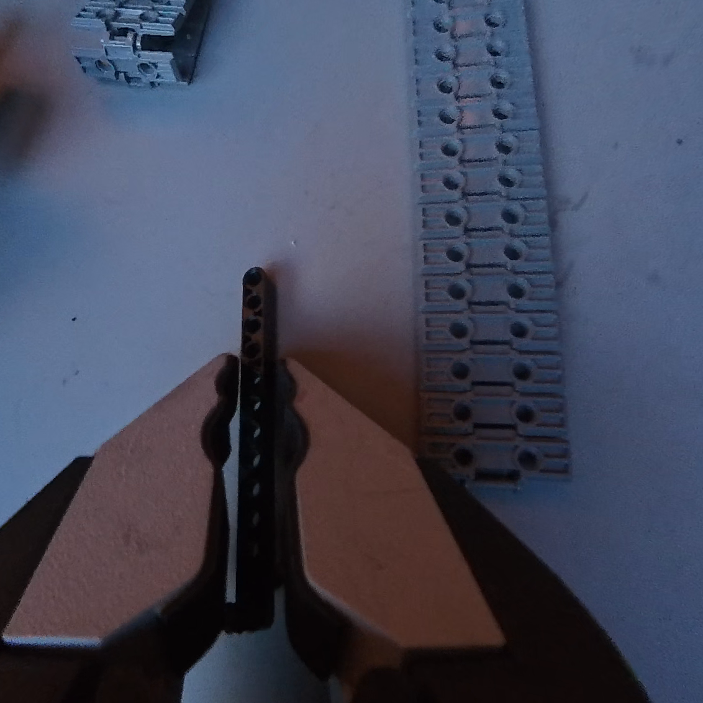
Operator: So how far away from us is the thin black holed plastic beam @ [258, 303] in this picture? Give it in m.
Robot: Depth: 0.155 meters.
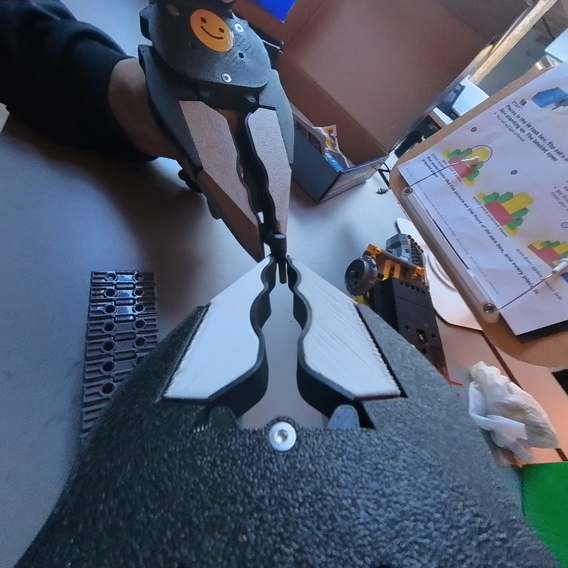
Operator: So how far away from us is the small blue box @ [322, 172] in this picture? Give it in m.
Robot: Depth: 0.328 meters.
